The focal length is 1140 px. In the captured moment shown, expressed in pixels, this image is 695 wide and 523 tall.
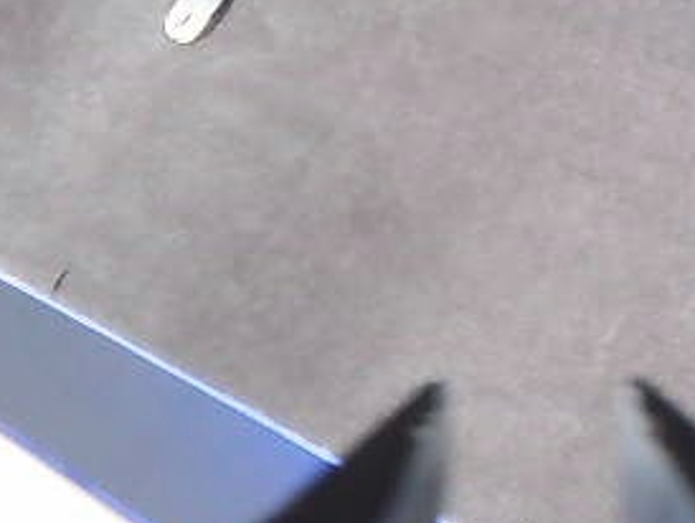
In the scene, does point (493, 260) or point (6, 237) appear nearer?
point (493, 260)

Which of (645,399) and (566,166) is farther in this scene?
(566,166)

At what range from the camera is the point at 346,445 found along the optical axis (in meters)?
0.402

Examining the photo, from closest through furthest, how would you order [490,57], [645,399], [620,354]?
[645,399]
[620,354]
[490,57]

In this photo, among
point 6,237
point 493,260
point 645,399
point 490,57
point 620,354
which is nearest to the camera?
point 645,399

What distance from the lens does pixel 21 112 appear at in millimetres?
520

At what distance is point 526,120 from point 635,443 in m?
0.315

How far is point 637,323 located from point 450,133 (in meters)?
0.106

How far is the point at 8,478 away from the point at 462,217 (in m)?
0.198

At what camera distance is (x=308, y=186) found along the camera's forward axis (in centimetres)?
44.6

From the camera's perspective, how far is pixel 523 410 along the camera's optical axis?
0.380 metres

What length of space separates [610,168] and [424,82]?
8.6 centimetres

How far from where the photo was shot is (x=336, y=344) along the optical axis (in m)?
0.418

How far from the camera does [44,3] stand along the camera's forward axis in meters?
0.539

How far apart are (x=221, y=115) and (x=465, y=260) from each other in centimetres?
12.9

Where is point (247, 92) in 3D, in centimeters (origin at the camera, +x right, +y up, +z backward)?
(-4.0, 6.9, -47.5)

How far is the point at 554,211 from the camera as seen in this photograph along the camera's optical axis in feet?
1.312

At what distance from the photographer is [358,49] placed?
460 mm

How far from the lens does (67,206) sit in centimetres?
49.1

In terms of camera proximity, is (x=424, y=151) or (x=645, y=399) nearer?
(x=645, y=399)

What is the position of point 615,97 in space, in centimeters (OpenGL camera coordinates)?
(9.7, 6.0, -40.5)

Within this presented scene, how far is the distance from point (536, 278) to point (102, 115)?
0.685 feet

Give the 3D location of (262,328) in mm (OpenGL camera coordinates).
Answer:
(-30, -24, -433)
